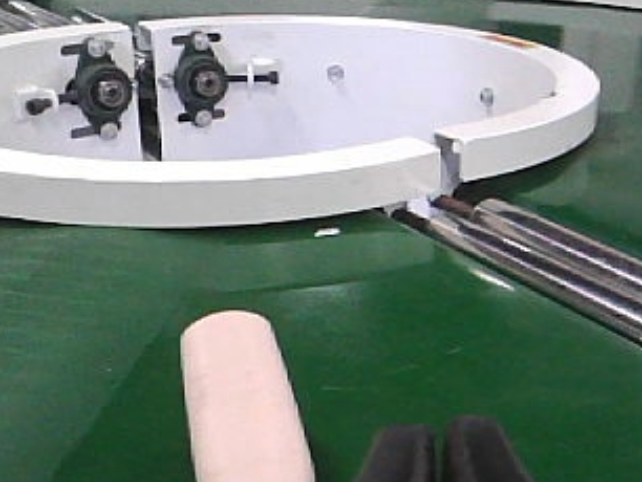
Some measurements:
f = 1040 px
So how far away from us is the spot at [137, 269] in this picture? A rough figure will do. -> About 25 in.
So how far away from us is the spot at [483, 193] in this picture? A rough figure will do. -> About 30 in.
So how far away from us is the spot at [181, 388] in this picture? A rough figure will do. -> About 20 in.
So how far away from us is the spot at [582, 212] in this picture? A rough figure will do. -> About 28 in.
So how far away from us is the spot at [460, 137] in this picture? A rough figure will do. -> About 29 in.
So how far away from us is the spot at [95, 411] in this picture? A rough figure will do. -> About 19 in.
